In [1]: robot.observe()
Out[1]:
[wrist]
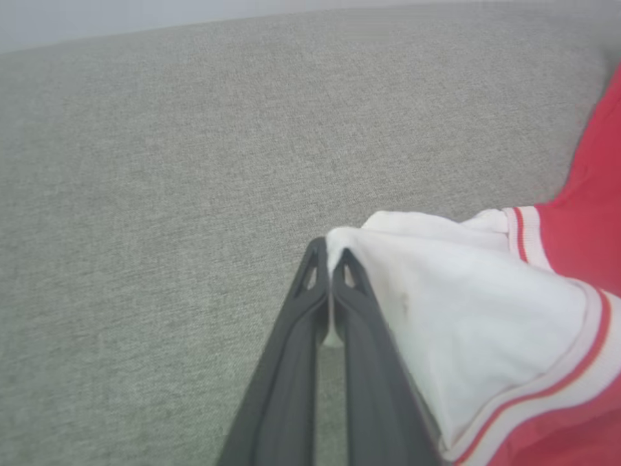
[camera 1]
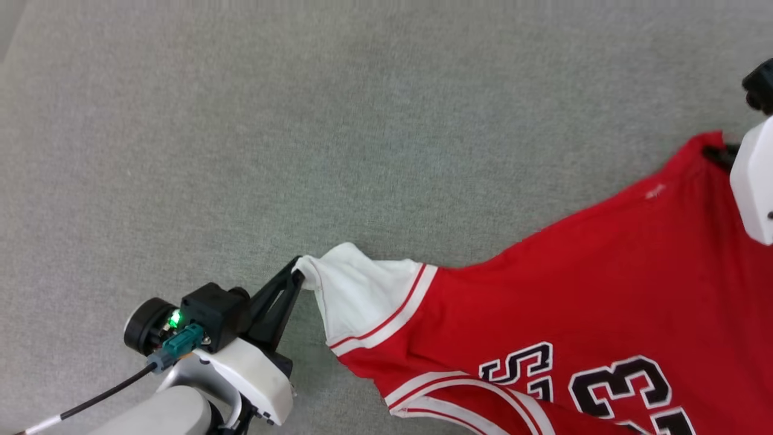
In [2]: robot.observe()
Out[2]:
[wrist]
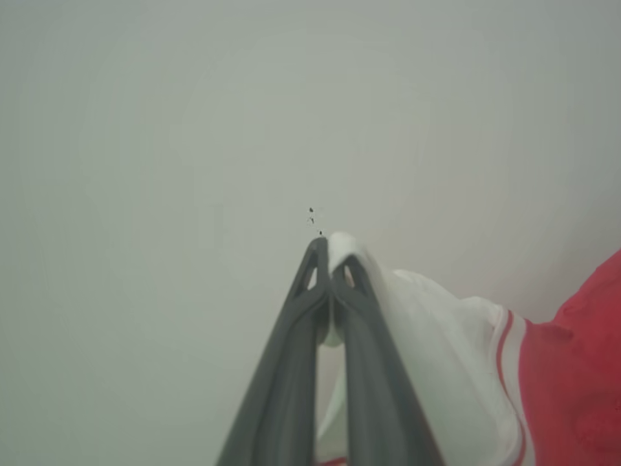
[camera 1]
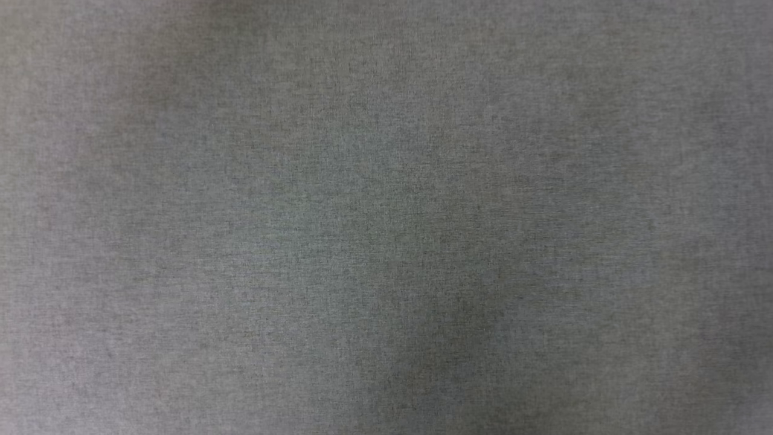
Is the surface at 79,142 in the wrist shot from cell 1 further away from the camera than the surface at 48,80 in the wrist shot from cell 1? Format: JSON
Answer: {"answer": false}
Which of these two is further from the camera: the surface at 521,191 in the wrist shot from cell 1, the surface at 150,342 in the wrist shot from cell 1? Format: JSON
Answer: {"answer": "surface at 521,191 in the wrist shot from cell 1"}
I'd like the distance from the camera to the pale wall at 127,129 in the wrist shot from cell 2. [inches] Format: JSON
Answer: {"answer_in": 13.2}
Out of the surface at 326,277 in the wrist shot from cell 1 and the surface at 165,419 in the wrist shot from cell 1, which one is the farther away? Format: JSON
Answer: {"answer": "surface at 165,419 in the wrist shot from cell 1"}
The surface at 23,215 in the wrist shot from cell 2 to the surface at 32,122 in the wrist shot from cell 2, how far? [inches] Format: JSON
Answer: {"answer_in": 3.7}
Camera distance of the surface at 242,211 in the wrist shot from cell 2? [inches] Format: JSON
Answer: {"answer_in": 13.5}
